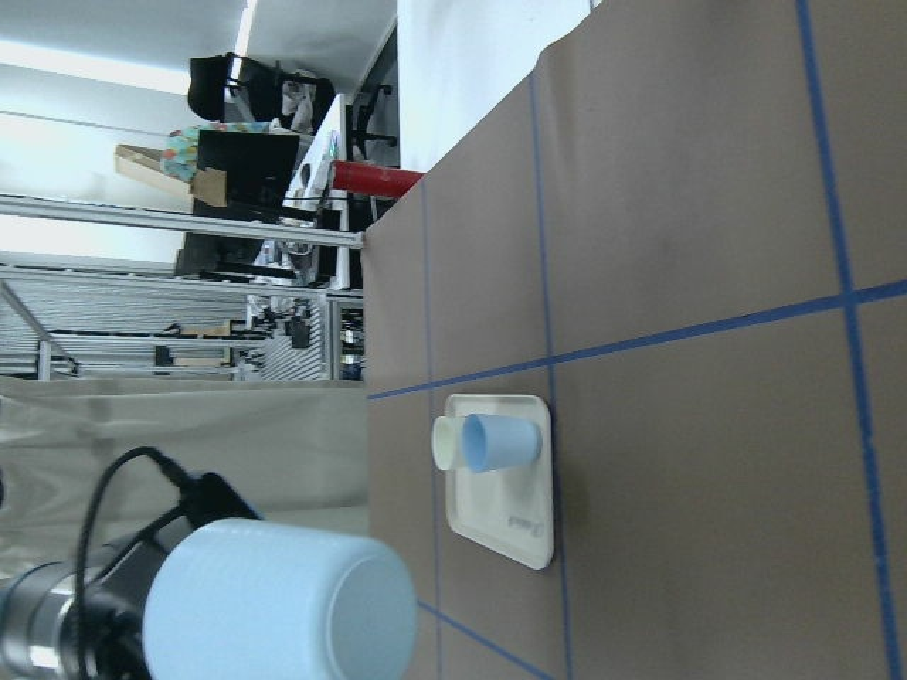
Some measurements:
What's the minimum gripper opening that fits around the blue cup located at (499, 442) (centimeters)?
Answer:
6.5
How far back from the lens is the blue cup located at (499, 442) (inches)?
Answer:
31.8
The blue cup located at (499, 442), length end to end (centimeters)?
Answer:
10.4
